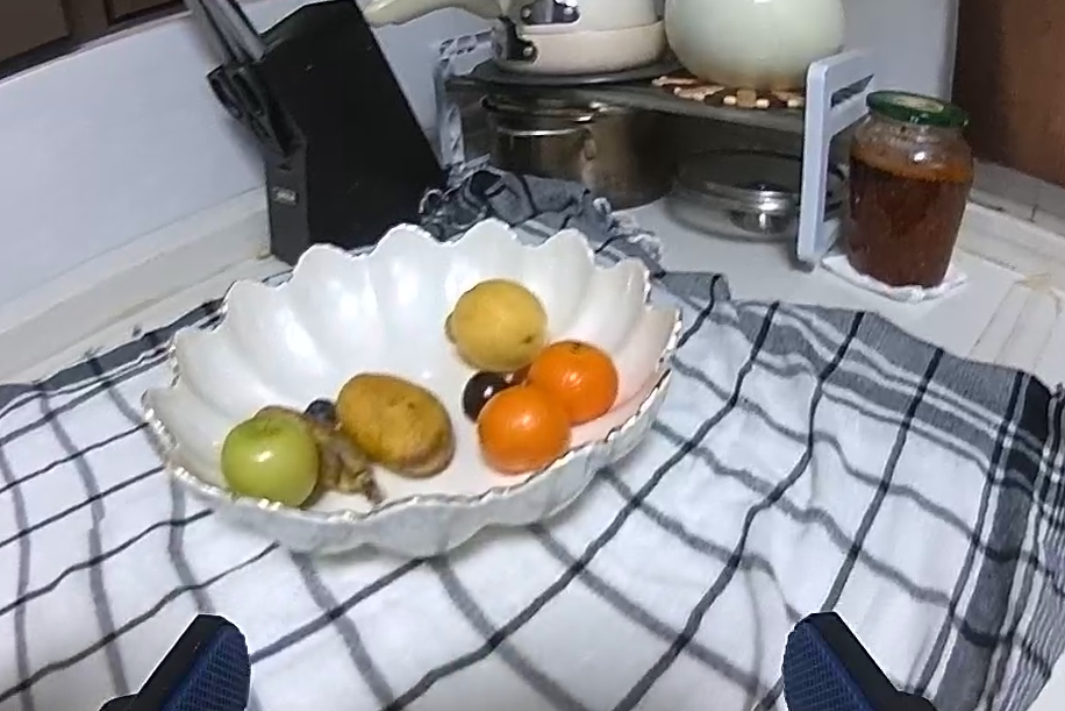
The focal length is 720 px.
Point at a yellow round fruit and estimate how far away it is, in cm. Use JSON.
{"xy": [497, 322], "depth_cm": 41.4}
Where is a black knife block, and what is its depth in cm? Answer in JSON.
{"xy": [343, 119], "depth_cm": 56.7}
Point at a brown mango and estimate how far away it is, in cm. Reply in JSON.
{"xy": [395, 424], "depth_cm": 35.9}
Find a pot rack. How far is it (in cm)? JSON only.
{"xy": [737, 106], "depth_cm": 50.8}
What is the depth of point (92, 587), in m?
0.333
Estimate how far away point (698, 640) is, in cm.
28.5
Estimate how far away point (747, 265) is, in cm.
56.7
